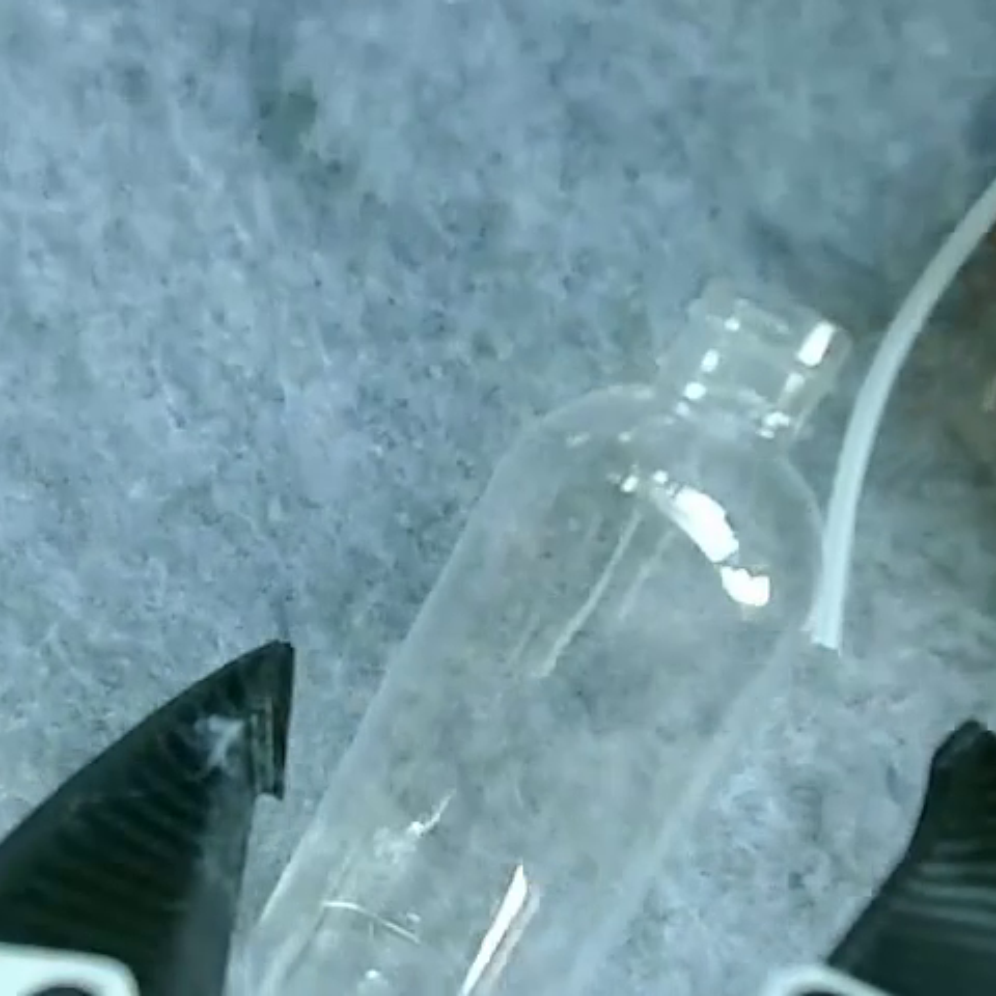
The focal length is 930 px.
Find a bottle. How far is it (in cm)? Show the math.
Position in the image: (602, 633)
Edge pixels: (430, 600), (721, 759)
Size in the image = √((721 − 430)² + (759 − 600)²) = 332 px
Physical size ≈ 5.1 cm
Depth = focal length × physical size ÷ size in the image = 930 × 5.1 ÷ 332 = 14.3 cm
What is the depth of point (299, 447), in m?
0.136
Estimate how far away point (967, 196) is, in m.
0.125
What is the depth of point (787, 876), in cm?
14.7
